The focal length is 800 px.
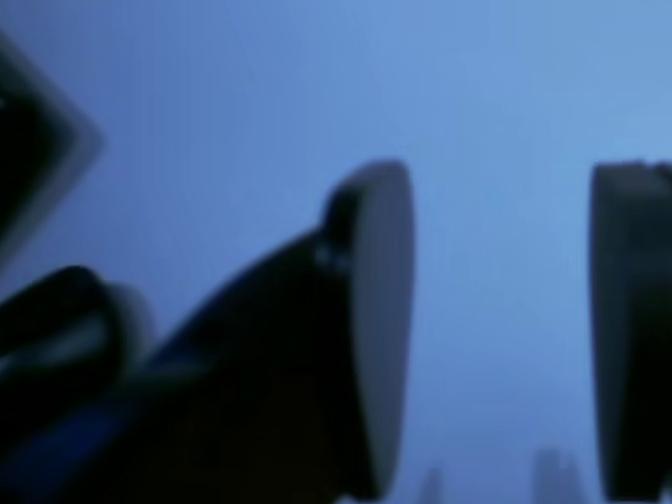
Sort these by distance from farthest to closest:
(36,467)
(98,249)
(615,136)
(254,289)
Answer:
(98,249) > (615,136) > (254,289) > (36,467)

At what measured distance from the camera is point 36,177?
0.44 metres

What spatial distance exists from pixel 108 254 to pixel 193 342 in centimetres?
30.5

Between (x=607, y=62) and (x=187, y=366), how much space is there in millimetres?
212

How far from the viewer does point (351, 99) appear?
32.7cm

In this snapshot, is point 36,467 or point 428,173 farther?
point 428,173

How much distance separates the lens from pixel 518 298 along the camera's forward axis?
24.9cm

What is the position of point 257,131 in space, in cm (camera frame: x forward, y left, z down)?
(35.5, 3.1, -5.1)

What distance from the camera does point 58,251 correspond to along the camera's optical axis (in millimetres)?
407

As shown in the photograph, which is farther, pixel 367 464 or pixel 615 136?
pixel 615 136

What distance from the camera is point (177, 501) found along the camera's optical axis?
3.06 inches

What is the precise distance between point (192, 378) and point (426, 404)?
18.3cm

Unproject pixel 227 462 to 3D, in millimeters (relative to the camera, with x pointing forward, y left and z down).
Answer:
(85, 10, 21)

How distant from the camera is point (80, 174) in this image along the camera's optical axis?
0.42m

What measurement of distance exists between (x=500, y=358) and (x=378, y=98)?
0.403 feet

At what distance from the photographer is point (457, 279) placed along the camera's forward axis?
0.27 m

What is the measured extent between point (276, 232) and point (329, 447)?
8.82 inches

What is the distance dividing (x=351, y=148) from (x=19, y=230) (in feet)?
0.64

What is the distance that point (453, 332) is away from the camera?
26.0cm

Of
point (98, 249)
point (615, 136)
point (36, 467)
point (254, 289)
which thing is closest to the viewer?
point (36, 467)

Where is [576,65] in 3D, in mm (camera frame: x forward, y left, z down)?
(263, -82, -64)

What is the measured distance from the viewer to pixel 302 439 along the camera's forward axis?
0.329ft
